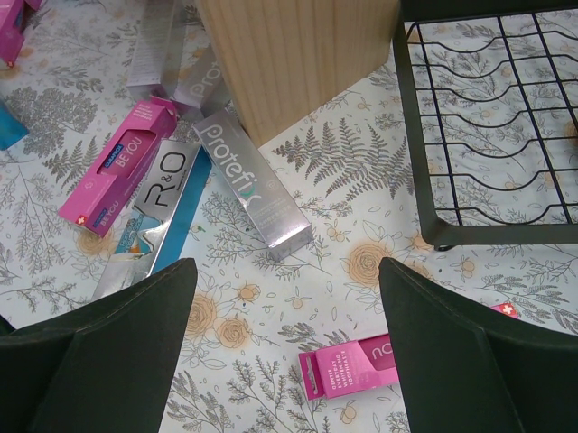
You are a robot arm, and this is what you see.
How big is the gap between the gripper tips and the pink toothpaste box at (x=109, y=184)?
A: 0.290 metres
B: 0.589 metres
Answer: A: 0.290 metres
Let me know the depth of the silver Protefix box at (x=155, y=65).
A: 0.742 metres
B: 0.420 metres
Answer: B: 0.420 metres
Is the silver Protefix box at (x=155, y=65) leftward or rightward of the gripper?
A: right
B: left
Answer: B: left
